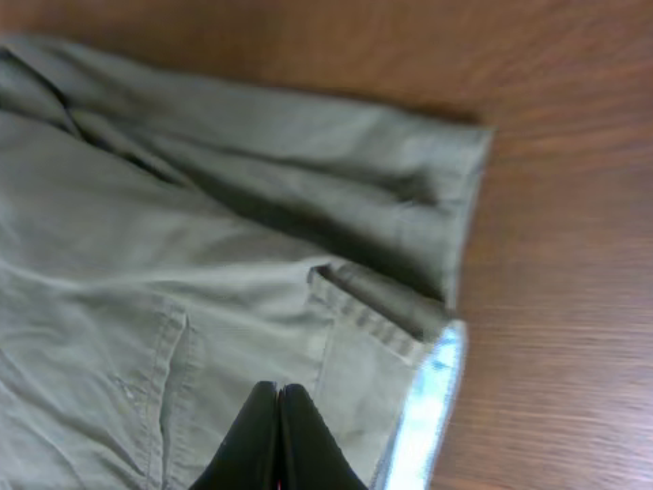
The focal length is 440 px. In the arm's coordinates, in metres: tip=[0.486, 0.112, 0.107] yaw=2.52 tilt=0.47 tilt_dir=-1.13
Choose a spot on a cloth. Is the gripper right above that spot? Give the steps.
Cloth: pixel (216, 222)
Where the gripper would land: (376, 283)
Gap right in the image ~ -0.078 m
Gap up in the image ~ 0.020 m
Image right, in the arm's axes = (cos(yaw), sin(yaw)) = (cos(2.52), sin(2.52)) = (-0.813, 0.582)
Image up, in the arm's axes = (-sin(yaw), cos(yaw)) = (-0.582, -0.813)
Move = gap right * image right + gap up * image up = -0.078 * (-0.813, 0.582) + 0.020 * (-0.582, -0.813) = (0.052, -0.062) m
Target = tip + move = (0.486, 0.112) + (0.052, -0.062) = (0.538, 0.050) m
Distance to move = sqrt(0.052**2 + (-0.062)**2) = 0.081 m
Lined up (within 0.02 m)? 0.081 >= 0.02, so no
